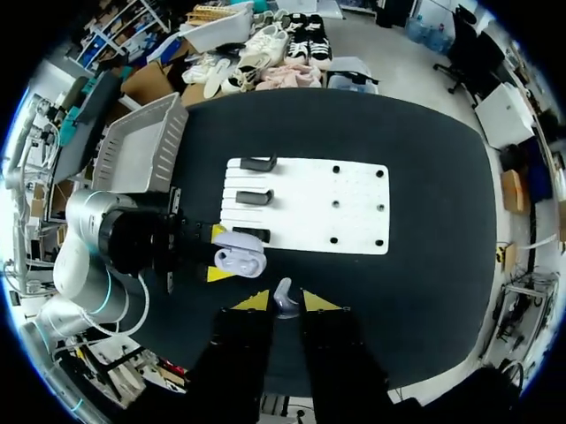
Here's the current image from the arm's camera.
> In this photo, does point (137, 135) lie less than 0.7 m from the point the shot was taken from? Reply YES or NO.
YES
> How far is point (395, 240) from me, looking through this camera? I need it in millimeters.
About 293 mm
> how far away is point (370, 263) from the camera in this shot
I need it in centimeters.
About 29.6 cm
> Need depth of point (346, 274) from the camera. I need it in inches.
About 11.8 in
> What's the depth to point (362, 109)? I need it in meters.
About 0.318 m
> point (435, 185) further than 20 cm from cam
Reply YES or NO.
YES
